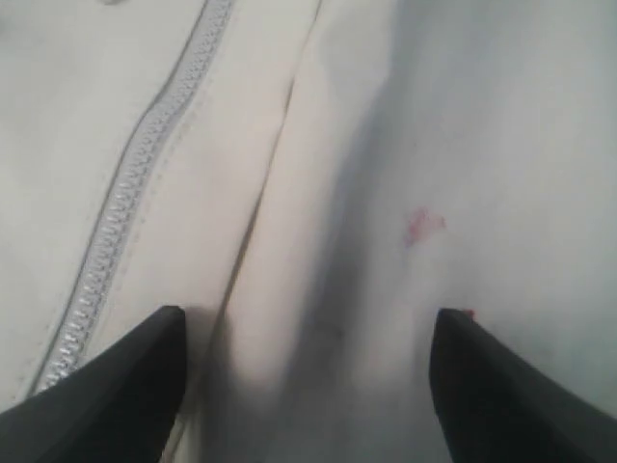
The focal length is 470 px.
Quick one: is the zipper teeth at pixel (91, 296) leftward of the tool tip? yes
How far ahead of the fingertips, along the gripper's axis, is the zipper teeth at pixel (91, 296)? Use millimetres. Still 8mm.
